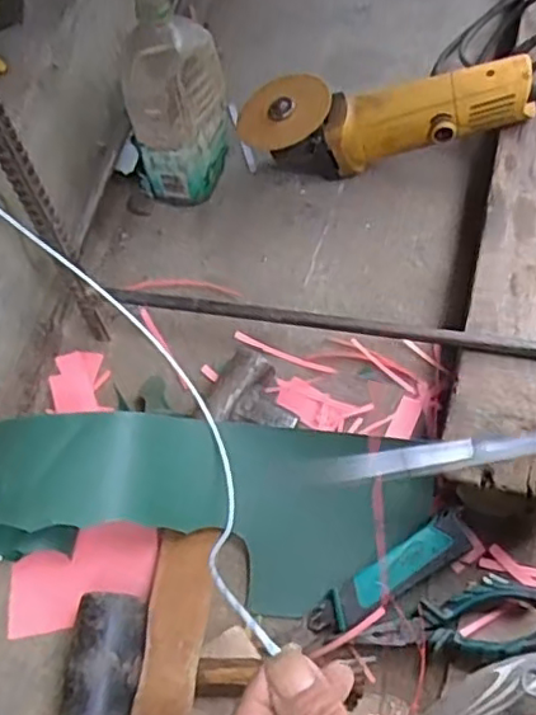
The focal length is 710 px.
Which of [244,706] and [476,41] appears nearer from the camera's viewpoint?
[244,706]

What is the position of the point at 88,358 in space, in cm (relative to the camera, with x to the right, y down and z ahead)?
(-16.5, 0.1, 66.7)

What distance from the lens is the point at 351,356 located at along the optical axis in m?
0.658

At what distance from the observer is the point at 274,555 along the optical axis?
561 mm

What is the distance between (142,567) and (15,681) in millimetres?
126

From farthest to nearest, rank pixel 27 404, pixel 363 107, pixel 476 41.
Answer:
pixel 476 41, pixel 363 107, pixel 27 404

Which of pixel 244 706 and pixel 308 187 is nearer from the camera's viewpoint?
pixel 244 706

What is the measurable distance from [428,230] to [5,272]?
40.5 centimetres

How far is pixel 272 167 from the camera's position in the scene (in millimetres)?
792

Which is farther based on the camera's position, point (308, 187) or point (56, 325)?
point (308, 187)

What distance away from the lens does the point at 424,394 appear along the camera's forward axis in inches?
24.82

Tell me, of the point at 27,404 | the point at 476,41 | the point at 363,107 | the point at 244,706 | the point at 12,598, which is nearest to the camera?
the point at 244,706

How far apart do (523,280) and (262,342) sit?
242mm

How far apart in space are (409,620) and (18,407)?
373mm

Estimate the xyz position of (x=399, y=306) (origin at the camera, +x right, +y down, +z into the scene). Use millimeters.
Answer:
(127, -49, 684)

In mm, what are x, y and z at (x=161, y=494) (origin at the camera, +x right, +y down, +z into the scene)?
(-79, 103, 533)

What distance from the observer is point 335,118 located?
721mm

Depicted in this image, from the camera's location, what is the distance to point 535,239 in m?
0.633

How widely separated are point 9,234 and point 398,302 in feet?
1.148

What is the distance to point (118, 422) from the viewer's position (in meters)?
0.539

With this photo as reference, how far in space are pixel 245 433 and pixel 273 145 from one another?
1.049 feet

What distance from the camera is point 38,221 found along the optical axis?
550mm

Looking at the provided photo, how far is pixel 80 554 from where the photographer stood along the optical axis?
58.3 centimetres
